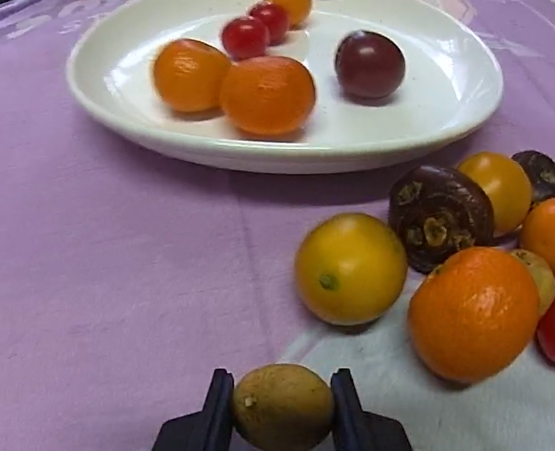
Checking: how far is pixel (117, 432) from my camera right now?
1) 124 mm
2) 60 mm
1
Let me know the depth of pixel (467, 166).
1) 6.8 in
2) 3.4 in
1
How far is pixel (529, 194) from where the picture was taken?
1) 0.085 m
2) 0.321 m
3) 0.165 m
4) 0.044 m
3
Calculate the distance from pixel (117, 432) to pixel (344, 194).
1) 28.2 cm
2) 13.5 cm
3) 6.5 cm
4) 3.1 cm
2
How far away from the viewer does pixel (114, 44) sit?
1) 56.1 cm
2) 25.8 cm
2
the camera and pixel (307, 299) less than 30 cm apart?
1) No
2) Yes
2
